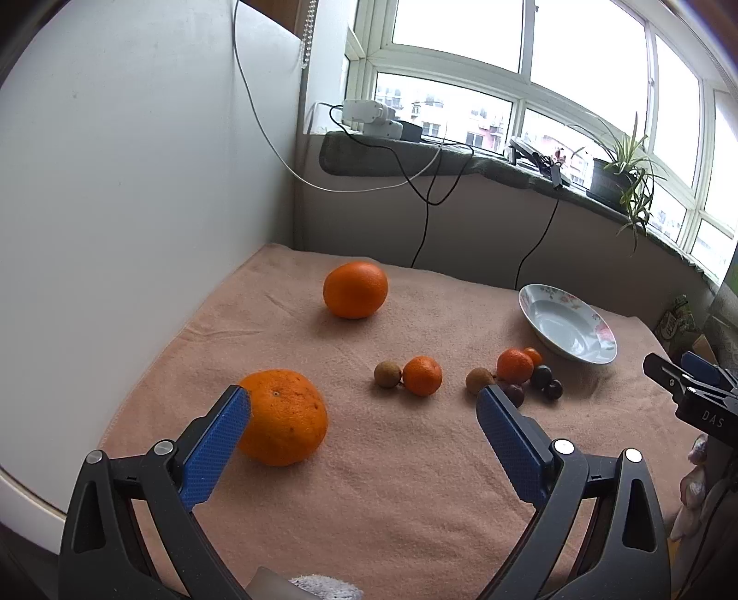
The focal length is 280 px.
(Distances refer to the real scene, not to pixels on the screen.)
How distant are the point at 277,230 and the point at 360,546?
0.49 m

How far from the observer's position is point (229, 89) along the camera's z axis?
22.7 centimetres

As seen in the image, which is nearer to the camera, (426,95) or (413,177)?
(413,177)

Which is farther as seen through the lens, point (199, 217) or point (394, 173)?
point (394, 173)

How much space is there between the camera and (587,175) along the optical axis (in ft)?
3.23

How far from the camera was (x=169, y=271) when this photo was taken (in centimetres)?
23.1

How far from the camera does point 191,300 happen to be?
0.28 meters

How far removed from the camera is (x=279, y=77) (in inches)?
12.73

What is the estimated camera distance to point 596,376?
0.28 m

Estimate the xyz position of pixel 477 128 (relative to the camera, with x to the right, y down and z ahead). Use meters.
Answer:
(0.523, -0.821, 1.036)

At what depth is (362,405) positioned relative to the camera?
0.23 m

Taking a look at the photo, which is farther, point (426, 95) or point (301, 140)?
point (426, 95)

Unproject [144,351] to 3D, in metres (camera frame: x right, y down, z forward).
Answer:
(-0.205, 0.041, 0.205)

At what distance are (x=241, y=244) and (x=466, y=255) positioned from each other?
0.43 meters

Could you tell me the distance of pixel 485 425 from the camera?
98 mm

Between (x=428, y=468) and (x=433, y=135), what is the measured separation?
1.32 metres

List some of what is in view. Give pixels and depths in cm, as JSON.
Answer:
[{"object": "large orange", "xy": [282, 417], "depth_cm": 16.1}, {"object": "flowered plate", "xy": [568, 323], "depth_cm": 35.9}, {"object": "table", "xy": [415, 485], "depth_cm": 17.4}]

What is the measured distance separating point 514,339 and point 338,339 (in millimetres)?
222
